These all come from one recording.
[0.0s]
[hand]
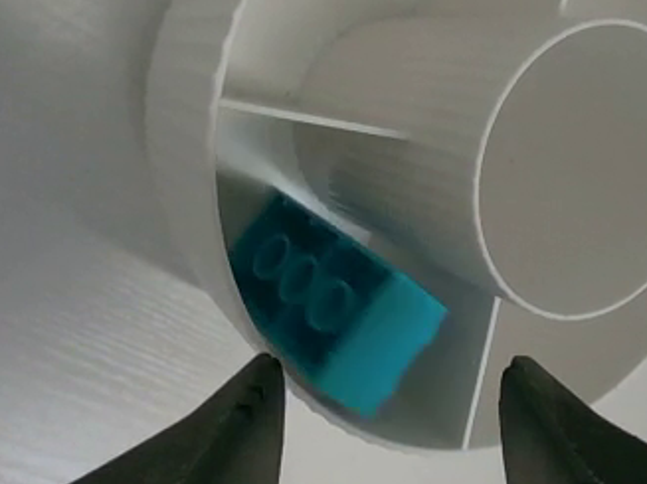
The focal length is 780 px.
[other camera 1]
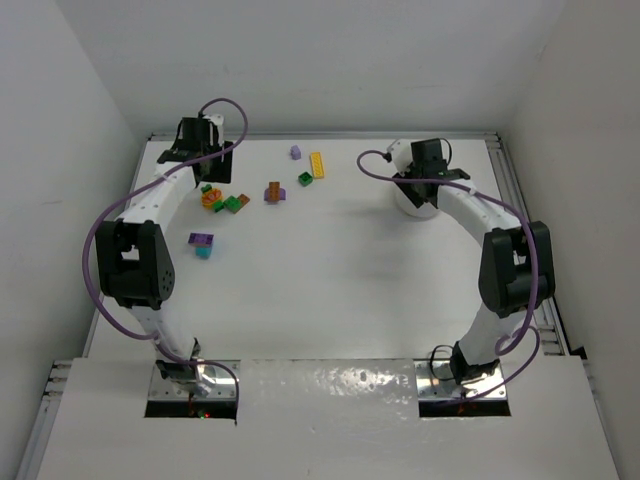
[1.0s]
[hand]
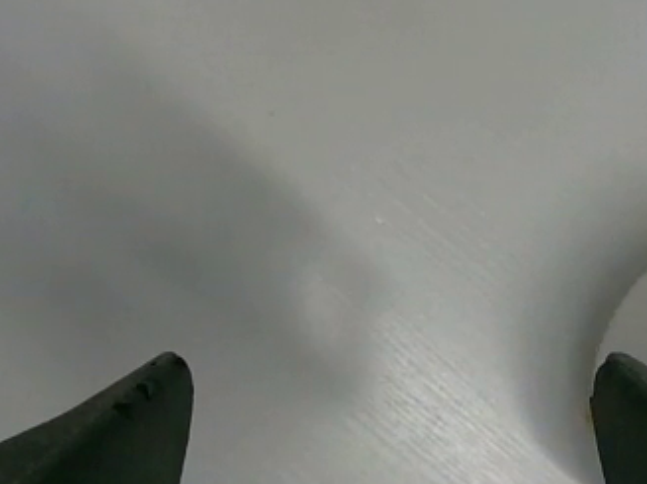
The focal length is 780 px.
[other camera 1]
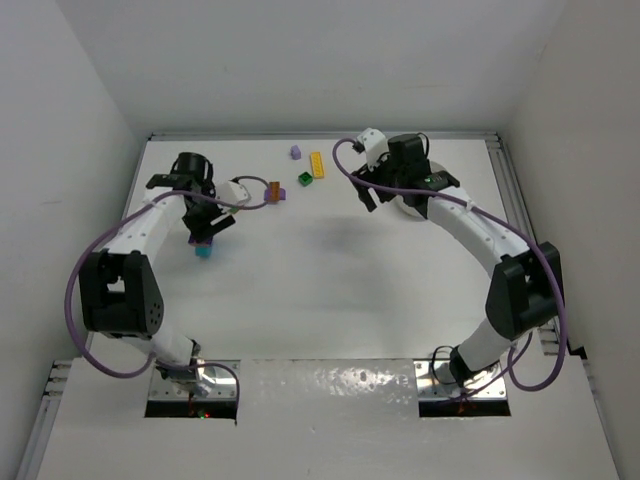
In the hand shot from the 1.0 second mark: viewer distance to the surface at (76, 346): 12.5 inches.
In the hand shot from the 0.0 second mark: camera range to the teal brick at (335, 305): 7.5 inches.
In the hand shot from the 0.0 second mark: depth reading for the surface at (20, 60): 8.5 inches.
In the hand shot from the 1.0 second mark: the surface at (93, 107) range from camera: 12.6 inches.
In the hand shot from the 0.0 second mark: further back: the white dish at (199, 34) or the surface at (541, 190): The surface at (541, 190).
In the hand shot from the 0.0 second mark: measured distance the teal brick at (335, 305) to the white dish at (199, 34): 2.8 inches.
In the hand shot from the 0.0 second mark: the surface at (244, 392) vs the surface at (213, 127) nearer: The surface at (244, 392).
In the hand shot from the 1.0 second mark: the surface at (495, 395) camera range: 12.9 inches.
